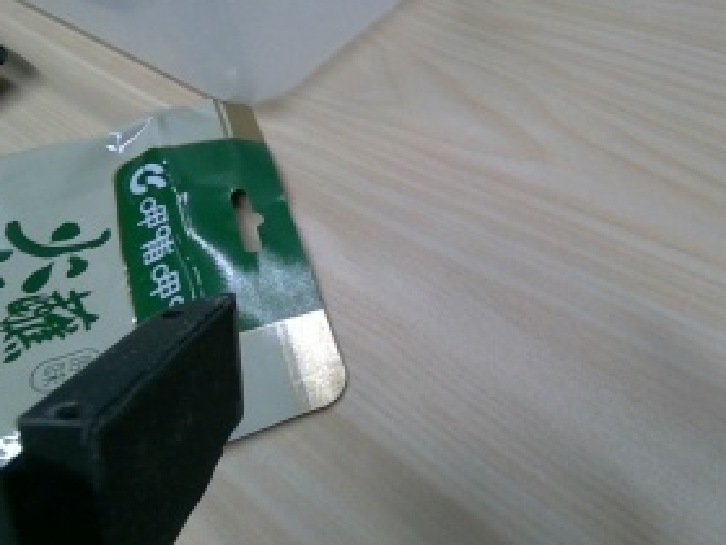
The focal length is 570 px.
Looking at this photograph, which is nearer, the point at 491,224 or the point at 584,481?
the point at 584,481

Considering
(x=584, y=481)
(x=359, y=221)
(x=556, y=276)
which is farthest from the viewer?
(x=359, y=221)

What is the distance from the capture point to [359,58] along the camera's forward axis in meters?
0.223

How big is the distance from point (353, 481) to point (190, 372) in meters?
0.068

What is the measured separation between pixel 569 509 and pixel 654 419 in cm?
3.1

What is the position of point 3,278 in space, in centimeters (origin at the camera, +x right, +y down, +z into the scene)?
(-10.2, 0.2, 17.4)

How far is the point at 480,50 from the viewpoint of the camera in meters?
0.216

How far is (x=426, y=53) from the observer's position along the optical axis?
219 millimetres

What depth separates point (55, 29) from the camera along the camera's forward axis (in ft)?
0.864

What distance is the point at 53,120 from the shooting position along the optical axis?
226 mm

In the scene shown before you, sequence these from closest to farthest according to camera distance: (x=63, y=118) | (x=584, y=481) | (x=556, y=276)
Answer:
1. (x=584, y=481)
2. (x=556, y=276)
3. (x=63, y=118)

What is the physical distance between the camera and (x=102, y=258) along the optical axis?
0.176 m

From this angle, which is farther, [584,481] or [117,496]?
[584,481]

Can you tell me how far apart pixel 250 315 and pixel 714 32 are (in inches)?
7.86

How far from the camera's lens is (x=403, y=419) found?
0.140m

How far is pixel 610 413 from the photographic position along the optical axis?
130mm

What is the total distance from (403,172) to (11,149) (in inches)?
5.70

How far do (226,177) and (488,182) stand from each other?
3.28 inches

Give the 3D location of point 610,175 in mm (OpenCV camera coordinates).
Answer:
(79, -31, 172)

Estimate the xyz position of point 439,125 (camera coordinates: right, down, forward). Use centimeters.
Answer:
(2.7, -5.1, 19.6)

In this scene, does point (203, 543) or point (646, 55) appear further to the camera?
point (646, 55)

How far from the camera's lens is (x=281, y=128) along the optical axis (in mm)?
207

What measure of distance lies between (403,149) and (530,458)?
0.359 feet
